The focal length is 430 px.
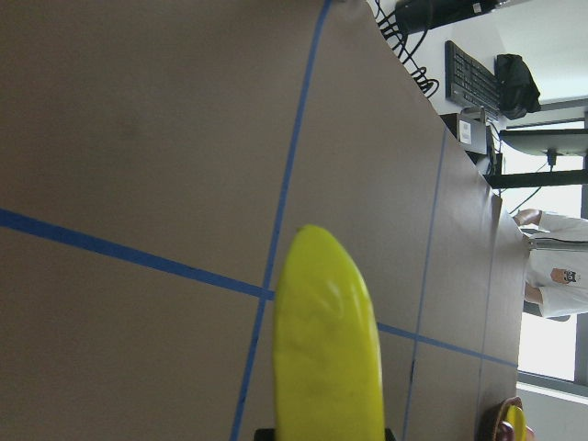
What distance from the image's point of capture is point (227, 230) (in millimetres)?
393

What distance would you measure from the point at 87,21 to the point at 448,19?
76.8 centimetres

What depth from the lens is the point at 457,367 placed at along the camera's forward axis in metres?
0.885

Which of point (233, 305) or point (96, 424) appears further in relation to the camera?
point (233, 305)

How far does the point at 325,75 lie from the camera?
0.506m

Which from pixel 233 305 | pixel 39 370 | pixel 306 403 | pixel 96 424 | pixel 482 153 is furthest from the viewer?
pixel 482 153

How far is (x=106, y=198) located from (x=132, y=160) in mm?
36

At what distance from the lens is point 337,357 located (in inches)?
5.07

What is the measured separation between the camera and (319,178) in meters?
0.500

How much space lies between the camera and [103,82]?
0.988ft

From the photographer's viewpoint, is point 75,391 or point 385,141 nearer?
point 75,391

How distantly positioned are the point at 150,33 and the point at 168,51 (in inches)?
0.74

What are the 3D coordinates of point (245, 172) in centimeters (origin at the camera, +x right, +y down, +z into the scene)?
(-4.6, -4.8, 41.0)

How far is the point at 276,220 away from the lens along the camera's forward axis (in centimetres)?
44.4

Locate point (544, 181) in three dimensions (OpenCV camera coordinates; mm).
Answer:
(688, -112, 1171)

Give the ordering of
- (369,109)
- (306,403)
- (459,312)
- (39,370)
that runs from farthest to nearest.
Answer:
(459,312), (369,109), (39,370), (306,403)

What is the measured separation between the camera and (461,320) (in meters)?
0.900

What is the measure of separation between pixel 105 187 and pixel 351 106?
13.65 inches

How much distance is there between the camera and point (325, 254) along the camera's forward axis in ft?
0.460

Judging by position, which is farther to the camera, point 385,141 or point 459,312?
point 459,312

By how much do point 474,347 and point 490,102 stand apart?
821mm

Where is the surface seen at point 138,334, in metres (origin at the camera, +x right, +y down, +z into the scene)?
(-0.119, 0.086, 0.327)

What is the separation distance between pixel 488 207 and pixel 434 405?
49.4 cm
